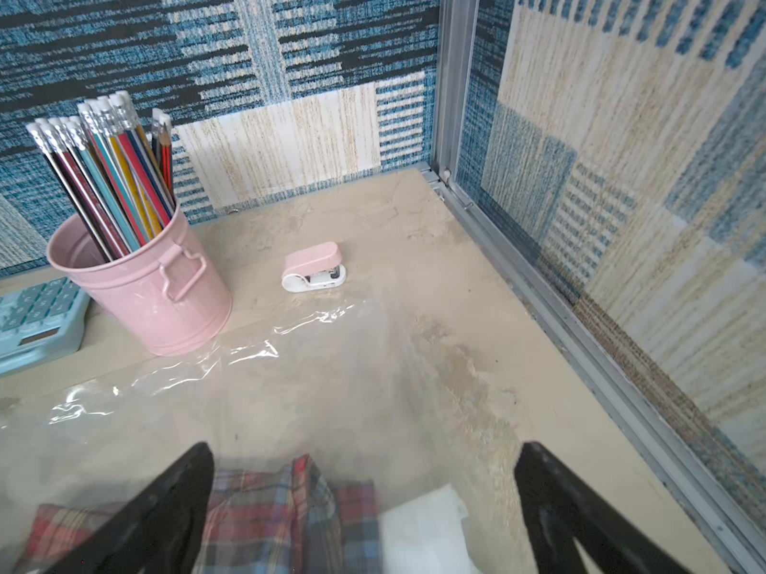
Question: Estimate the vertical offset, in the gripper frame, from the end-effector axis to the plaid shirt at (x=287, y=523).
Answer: It's 11.1 cm down.

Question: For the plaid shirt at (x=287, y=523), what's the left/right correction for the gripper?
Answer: Estimate: 4.7 cm to the left.

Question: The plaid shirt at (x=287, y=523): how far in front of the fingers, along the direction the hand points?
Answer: 4.7 cm in the pointing direction.

